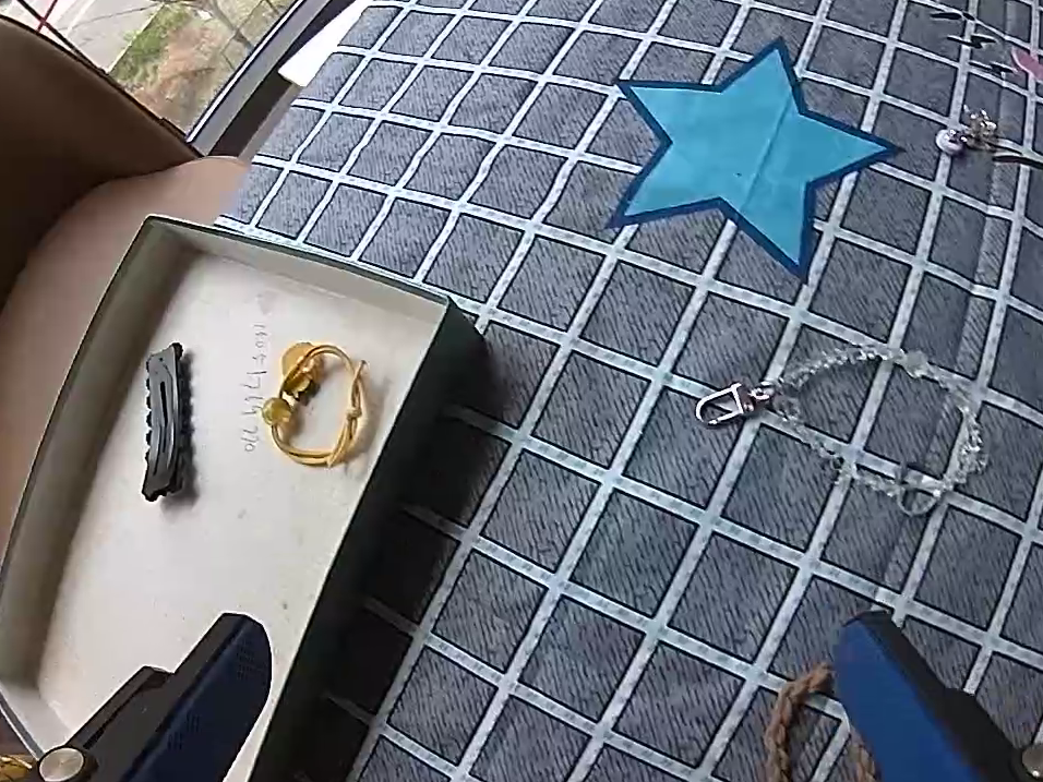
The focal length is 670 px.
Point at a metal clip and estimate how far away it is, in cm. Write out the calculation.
Location: (734, 400)
Edges: (698, 419), (771, 386)
Size in pixels = √((771 − 698)² + (419 − 386)²) = 80 px
True size ≈ 3.0 cm
Depth = focal length × true size / size in pixels = 670 × 3.0 / 80 = 25.1 cm
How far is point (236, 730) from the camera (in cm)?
9.1
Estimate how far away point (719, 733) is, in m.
0.215
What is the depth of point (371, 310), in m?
0.291
